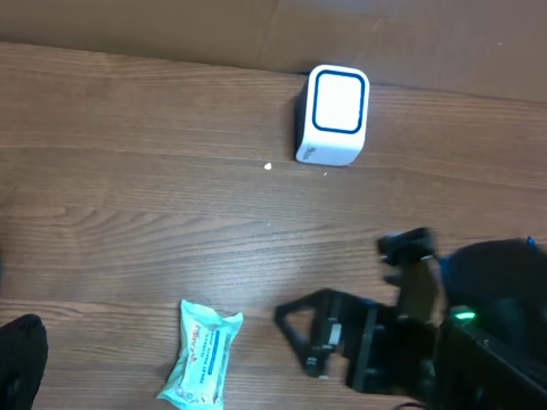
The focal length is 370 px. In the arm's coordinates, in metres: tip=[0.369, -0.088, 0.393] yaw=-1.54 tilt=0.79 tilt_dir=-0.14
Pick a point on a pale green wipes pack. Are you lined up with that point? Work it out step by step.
Pale green wipes pack: at (193, 391)
Where the gripper would land, going straight down: (181, 329)
Offset right in the picture ≈ 0.016 m
Offset up in the picture ≈ -0.068 m
Picture right, in the arm's axes = (cos(yaw), sin(yaw)) = (cos(-1.54), sin(-1.54)) = (0.031, -1.000)
Picture up, in the arm's axes = (-sin(yaw), cos(yaw)) = (1.000, 0.031)
Move = offset right * picture right + offset up * picture up = 0.016 * (0.031, -1.000) + (-0.068) * (1.000, 0.031) = (-0.068, -0.018) m
New position = tip + move = (0.369, -0.088) + (-0.068, -0.018) = (0.301, -0.106) m
Length of the move = sqrt((-0.068)^2 + (-0.018)^2) = 0.070 m
Lined up (within 0.02 m)? 0.070 >= 0.02, so no
